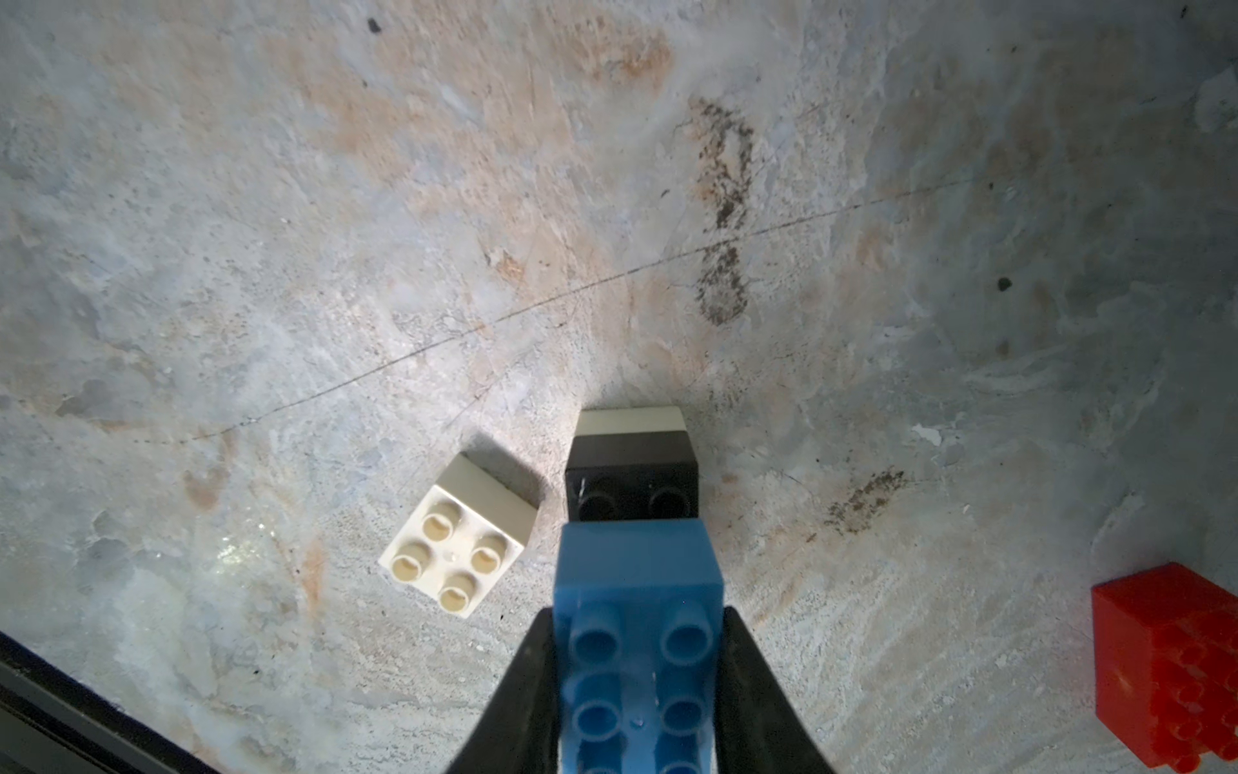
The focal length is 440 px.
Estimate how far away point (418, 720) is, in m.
0.169
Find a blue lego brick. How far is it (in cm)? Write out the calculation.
Location: (638, 576)
Edge pixels: (556, 646), (717, 646)
Apparent size = 717 - 556 = 161 px
Actual size ≈ 3.0 cm
Distance = focal length · actual size / apparent size = 440 · 3.0 / 161 = 8.2 cm
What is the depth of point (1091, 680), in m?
0.174
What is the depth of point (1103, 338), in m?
0.139
